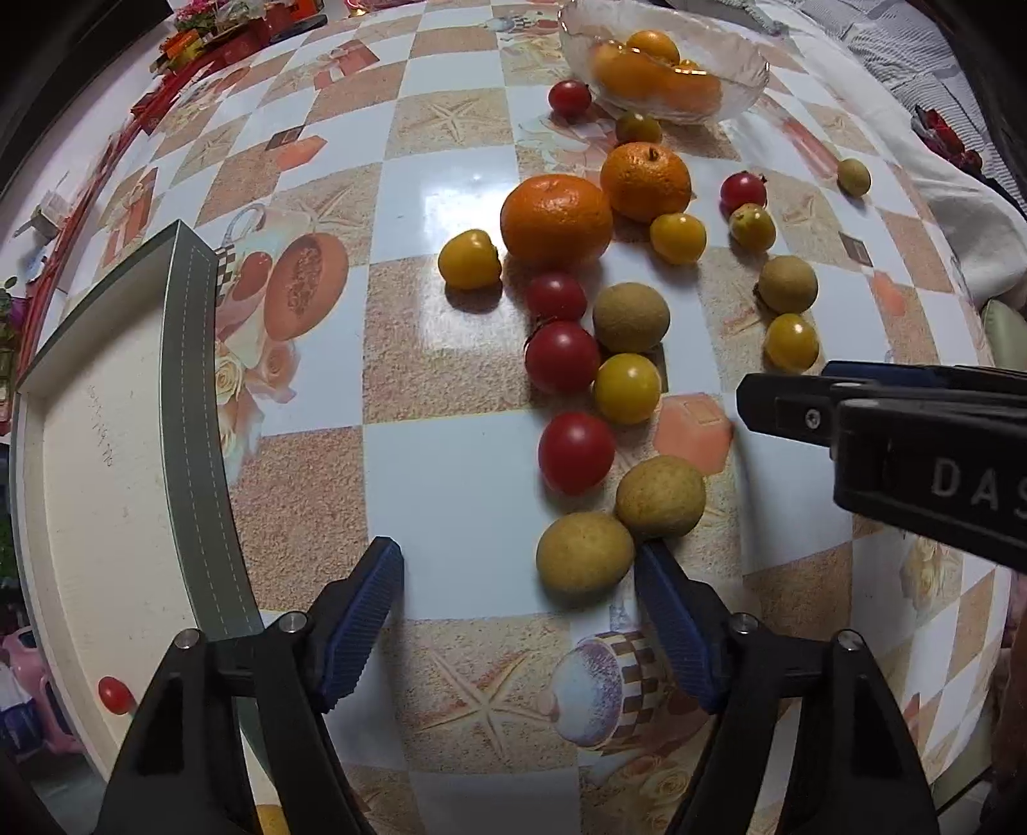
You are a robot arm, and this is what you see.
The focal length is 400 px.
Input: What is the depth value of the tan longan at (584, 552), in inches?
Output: 3.9in.
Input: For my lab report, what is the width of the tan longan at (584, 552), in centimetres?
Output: 2.7cm.
